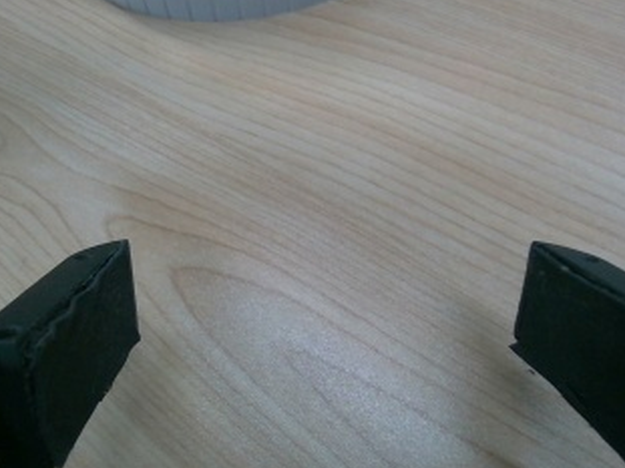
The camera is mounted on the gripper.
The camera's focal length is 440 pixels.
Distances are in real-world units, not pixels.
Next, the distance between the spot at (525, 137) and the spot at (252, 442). around 12.1 cm
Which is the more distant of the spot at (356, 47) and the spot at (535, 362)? the spot at (356, 47)
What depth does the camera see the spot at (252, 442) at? around 9.8 cm
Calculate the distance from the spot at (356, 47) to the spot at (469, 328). around 11.1 cm
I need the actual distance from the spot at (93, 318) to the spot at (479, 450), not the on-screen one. around 8.5 cm
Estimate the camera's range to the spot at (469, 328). around 11.1 cm
